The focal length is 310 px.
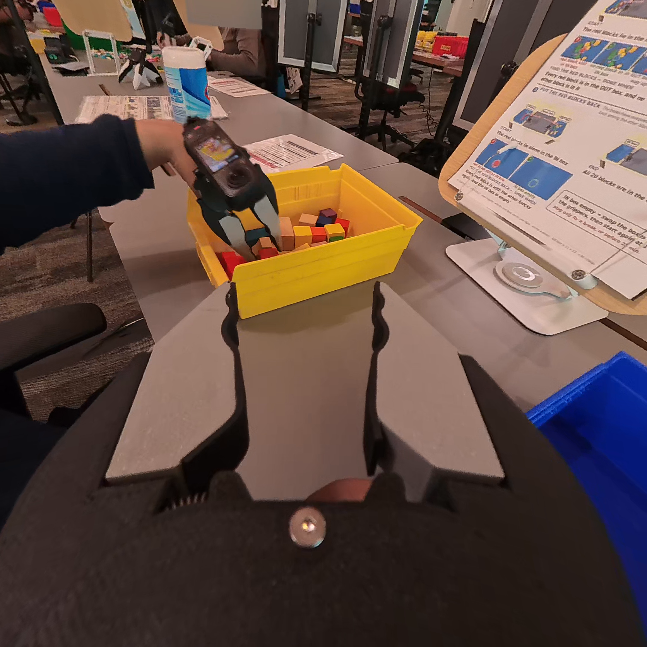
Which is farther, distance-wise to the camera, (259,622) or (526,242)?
(526,242)

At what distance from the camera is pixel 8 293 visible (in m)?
1.354

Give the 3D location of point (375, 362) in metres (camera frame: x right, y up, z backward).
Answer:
(0.015, -0.011, -0.096)

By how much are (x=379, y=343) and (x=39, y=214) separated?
0.424 metres

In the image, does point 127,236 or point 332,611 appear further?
point 127,236

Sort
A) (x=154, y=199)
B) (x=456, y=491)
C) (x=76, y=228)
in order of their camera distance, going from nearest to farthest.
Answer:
(x=456, y=491)
(x=154, y=199)
(x=76, y=228)

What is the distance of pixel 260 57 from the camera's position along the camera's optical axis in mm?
1732

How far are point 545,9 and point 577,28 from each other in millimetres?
414

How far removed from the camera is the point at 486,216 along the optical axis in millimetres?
439

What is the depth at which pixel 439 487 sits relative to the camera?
0.211 ft

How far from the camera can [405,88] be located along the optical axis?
259.3 centimetres

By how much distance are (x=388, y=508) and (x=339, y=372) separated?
329 millimetres

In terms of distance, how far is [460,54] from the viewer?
2388mm

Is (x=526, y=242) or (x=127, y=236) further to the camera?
(x=127, y=236)

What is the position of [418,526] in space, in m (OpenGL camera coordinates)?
(0.015, -0.032, -0.052)

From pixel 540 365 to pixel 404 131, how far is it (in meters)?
3.872

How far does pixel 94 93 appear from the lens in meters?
1.049

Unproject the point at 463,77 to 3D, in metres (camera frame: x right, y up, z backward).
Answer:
(0.856, 1.509, -1.909)

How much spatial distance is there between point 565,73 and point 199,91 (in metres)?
0.646

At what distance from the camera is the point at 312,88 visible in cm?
463.5

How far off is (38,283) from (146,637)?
1945 mm

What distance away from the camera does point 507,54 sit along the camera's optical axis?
2.428ft

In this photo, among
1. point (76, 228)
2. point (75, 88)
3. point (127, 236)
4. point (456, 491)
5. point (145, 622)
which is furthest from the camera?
point (76, 228)
